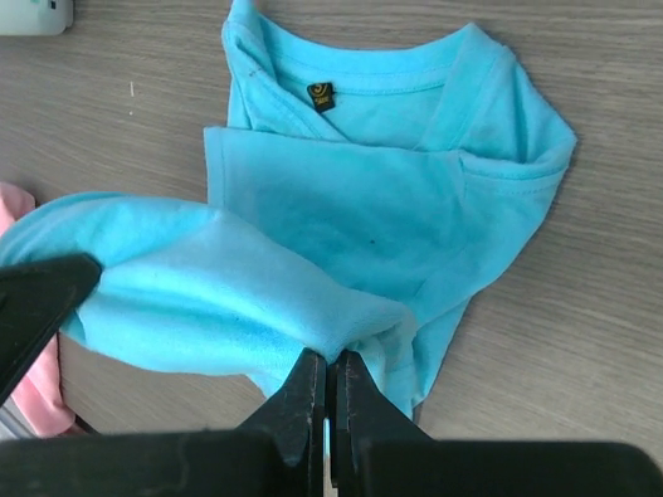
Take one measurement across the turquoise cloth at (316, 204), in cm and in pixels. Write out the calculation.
True size ≈ 20.0 cm
Edge pixels: (165, 370), (477, 29)
Apparent size = sqrt((477 - 165)^2 + (370 - 29)^2) = 462 px
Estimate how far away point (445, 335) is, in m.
0.25
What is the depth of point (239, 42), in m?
0.27
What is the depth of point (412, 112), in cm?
25.1
